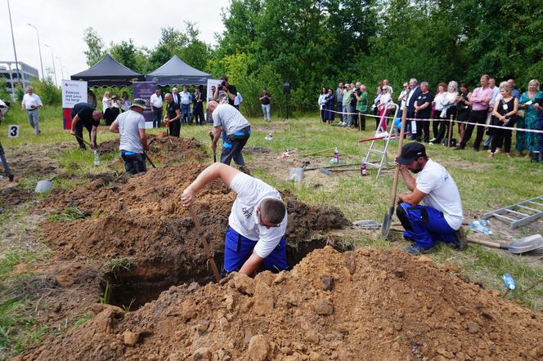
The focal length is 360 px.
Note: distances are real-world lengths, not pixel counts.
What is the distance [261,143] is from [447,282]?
941cm

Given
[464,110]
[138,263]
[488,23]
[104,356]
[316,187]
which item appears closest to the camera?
[104,356]

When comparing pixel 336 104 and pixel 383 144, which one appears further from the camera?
pixel 336 104

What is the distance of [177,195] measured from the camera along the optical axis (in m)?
5.62

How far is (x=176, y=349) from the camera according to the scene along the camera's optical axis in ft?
7.53

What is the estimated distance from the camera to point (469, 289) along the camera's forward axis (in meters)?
2.97

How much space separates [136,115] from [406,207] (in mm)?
4832

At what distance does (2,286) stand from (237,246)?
89.3 inches

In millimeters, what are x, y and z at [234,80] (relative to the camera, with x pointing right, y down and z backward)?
(-2318, -6242, -22250)

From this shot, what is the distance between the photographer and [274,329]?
93.3 inches

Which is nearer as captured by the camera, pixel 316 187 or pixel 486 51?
pixel 316 187

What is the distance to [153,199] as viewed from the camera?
18.5 feet

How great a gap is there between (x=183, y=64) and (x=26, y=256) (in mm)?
16369

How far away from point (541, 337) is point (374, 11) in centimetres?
2568

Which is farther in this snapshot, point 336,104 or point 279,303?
point 336,104

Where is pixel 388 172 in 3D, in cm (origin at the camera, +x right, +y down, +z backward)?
(259, -17, -789)

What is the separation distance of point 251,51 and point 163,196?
23153mm

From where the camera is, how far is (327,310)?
8.30ft

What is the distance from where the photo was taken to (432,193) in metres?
4.31

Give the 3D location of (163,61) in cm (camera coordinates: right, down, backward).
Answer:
(-1153, -1276, -3828)

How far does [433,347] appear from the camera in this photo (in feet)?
7.55

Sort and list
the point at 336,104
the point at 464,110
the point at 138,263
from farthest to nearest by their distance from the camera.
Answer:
1. the point at 336,104
2. the point at 464,110
3. the point at 138,263

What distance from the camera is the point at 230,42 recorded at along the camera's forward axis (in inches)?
1123
